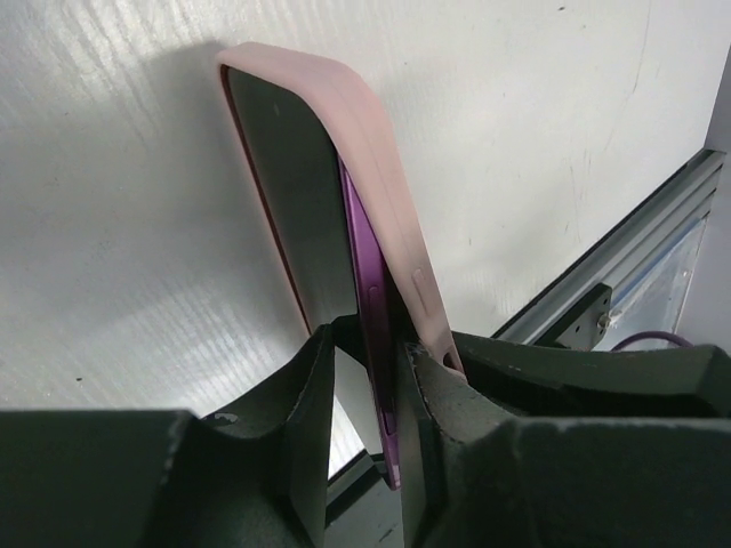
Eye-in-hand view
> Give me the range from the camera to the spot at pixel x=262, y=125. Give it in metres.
0.115 metres
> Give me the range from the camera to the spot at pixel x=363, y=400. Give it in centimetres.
14.9 centimetres
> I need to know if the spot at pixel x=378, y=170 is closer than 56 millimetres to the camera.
no
